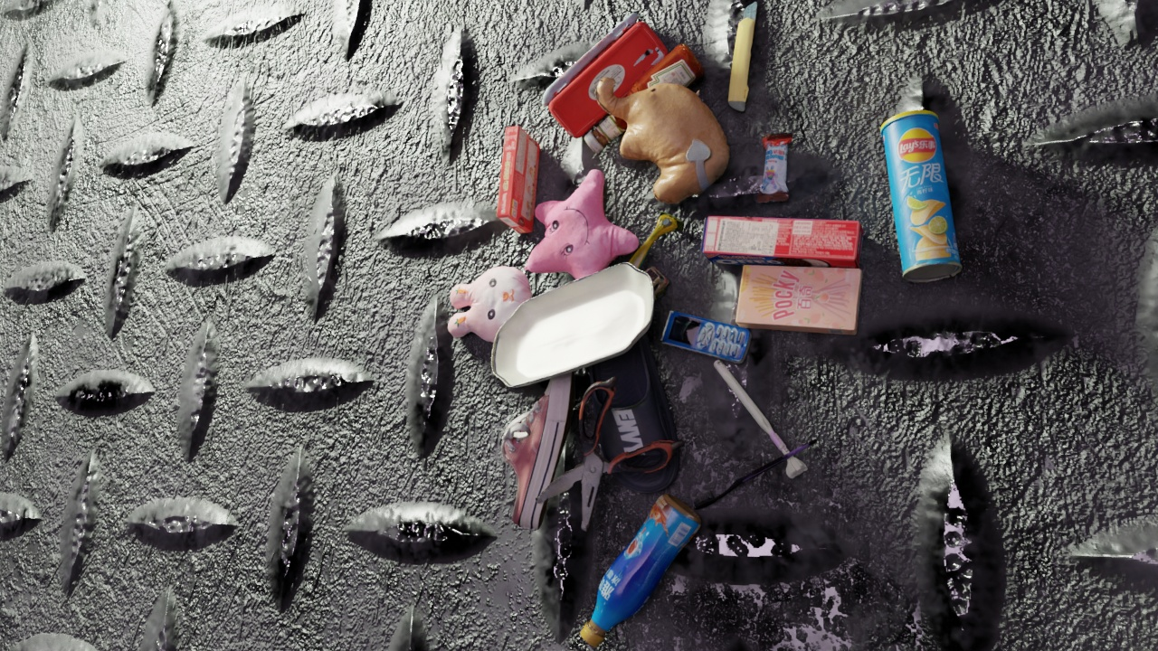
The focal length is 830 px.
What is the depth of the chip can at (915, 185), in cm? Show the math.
Edges: (906, 111), (932, 281)
Physical span across the line of sight ≈ 22.0 cm
Span in the image = √((932 - 906)² + (281 - 111)²) = 172 px
Depth = focal length · physical span / span in the image = 830 · 22.0 / 172 = 106.2 cm
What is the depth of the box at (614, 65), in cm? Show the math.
Edges: (556, 121), (654, 31)
Physical span across the line of sight ≈ 21.1 cm
Span in the image = √((654 - 556)² + (121 - 31)²) = 133 px
Depth = focal length · physical span / span in the image = 830 · 21.1 / 133 = 131.7 cm
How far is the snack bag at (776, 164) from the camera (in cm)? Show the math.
Edges: (776, 134), (772, 201)
Physical span across the line of sight ≈ 9.6 cm
Span in the image = √((776 - 772)² + (201 - 134)²) = 67 px
Depth = focal length · physical span / span in the image = 830 · 9.6 / 67 = 118.9 cm
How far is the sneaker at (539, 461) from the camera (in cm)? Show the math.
Edges: (561, 375), (523, 528)
Physical span across the line of sight ≈ 22.4 cm
Span in the image = √((561 - 523)² + (528 - 375)²) = 158 px
Depth = focal length · physical span / span in the image = 830 · 22.4 / 158 = 117.7 cm
